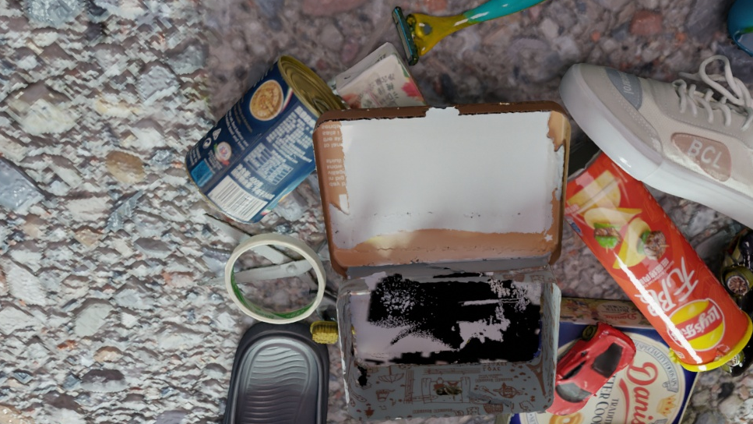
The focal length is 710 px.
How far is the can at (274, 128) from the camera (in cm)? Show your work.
Edges: (325, 83), (210, 203)
Physical span ≈ 12.6 cm
Span in the image = √((325 − 210)² + (203 − 83)²) = 166 px
Depth = focal length × physical span ÷ span in the image = 710 × 12.6 ÷ 166 = 53.9 cm
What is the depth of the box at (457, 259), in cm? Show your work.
Edges: (441, 107), (441, 415)
Physical span ≈ 24.1 cm
Span in the image = 415 − 107 = 308 px
Depth = focal length × physical span ÷ span in the image = 710 × 24.1 ÷ 308 = 55.6 cm
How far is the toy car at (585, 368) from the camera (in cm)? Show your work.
Edges: (546, 410), (628, 336)
Physical span ≈ 10.1 cm
Span in the image = √((628 − 546)² + (410 − 336)²) = 110 px
Depth = focal length × physical span ÷ span in the image = 710 × 10.1 ÷ 110 = 65.2 cm
